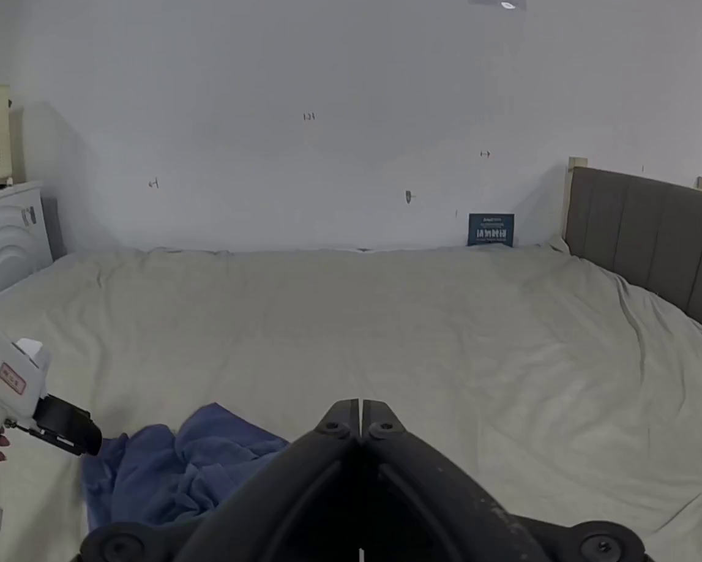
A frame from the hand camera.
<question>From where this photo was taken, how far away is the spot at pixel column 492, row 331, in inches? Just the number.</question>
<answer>24.6</answer>
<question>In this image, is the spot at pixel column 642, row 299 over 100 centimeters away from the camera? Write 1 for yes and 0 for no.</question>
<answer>0</answer>
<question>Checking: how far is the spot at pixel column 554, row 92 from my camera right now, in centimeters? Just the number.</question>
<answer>98.0</answer>
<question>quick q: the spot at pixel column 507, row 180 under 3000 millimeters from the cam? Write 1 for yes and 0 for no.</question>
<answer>1</answer>
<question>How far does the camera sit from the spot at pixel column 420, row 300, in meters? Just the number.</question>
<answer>0.772</answer>
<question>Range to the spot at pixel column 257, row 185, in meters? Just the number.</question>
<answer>1.174</answer>
